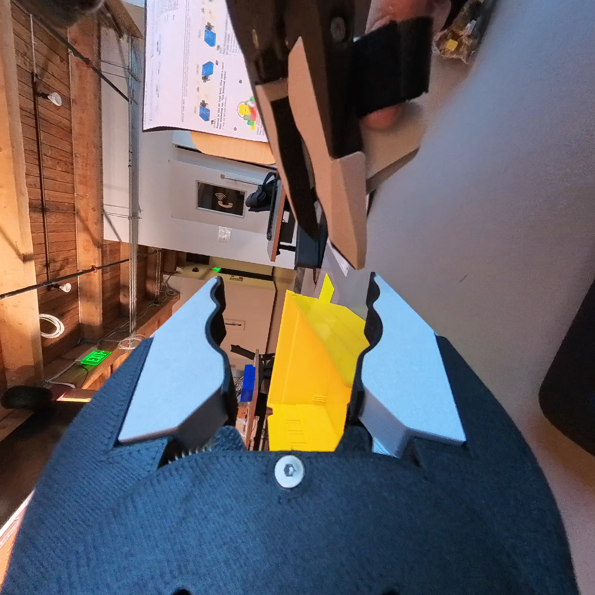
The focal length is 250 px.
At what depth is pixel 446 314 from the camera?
206 millimetres

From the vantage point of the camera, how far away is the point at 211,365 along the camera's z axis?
7.8cm

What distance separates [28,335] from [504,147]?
13.531 feet

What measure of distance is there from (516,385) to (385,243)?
0.211 m

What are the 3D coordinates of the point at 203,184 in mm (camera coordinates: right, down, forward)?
(-1580, -1892, 4181)

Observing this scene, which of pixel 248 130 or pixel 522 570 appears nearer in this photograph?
pixel 522 570

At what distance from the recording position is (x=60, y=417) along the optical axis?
2820mm

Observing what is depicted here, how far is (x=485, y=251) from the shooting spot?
17.9 cm

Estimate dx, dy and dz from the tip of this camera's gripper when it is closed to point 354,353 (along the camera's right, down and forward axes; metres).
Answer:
(0.044, 0.057, 0.039)

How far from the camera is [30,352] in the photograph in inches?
111.95

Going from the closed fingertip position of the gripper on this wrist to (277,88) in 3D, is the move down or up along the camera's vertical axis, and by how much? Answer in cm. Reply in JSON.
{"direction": "up", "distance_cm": 10.1}

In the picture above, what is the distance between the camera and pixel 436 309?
21.8cm

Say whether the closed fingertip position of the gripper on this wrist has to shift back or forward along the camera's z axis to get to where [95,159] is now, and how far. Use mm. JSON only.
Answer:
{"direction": "forward", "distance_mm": 3350}

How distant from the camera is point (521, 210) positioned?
0.158 metres

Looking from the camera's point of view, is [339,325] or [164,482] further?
[339,325]

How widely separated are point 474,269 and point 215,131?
1.938 feet

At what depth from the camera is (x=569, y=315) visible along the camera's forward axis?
0.128m

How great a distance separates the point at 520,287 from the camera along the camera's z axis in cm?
15.3

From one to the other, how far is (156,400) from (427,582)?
0.067 m

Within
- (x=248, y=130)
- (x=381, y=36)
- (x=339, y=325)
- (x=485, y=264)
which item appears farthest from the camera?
(x=248, y=130)

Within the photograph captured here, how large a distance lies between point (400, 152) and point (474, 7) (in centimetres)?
19.7

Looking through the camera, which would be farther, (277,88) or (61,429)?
(61,429)

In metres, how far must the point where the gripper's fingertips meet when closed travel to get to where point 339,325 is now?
0.131

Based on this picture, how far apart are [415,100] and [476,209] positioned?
0.633ft

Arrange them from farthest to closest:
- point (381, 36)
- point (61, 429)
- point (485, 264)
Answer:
point (61, 429) → point (485, 264) → point (381, 36)

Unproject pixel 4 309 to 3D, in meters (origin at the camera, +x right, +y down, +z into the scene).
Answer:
(-3.084, 0.129, 2.631)

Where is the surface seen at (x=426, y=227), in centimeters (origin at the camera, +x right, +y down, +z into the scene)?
(12.7, -6.8, 24.5)
